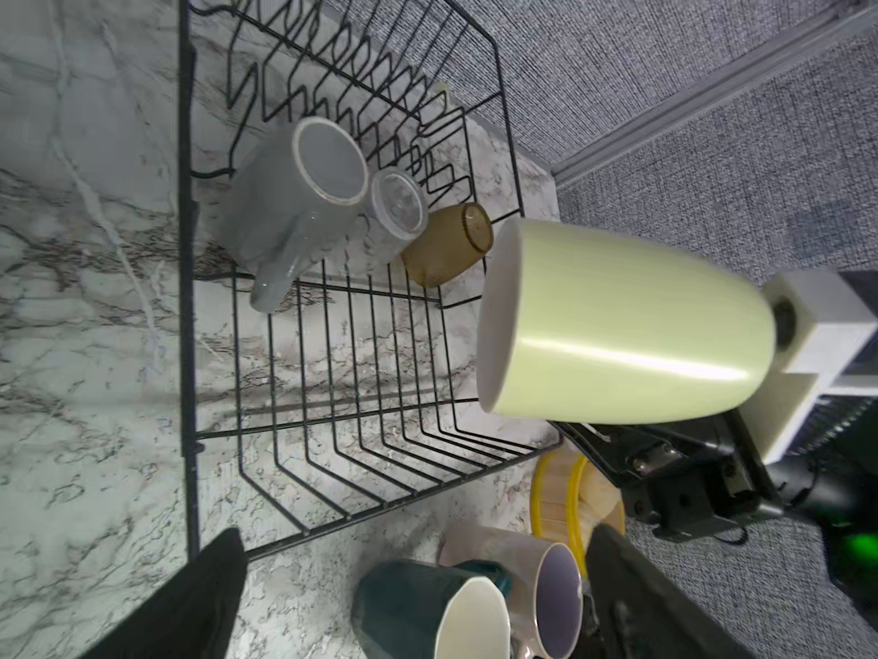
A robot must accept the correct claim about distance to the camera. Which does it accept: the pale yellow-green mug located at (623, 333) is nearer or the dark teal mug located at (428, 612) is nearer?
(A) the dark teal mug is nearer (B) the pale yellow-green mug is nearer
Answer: (B) the pale yellow-green mug is nearer
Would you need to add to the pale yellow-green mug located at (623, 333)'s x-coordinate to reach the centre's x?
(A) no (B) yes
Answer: (A) no
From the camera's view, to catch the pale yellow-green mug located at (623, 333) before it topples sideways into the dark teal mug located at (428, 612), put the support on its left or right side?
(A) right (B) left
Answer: (B) left
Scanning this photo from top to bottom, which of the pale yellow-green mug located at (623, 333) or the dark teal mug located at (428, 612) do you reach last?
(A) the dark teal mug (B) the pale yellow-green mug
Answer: (A) the dark teal mug
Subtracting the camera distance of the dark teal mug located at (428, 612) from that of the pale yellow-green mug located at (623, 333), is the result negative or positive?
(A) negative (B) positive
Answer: (A) negative
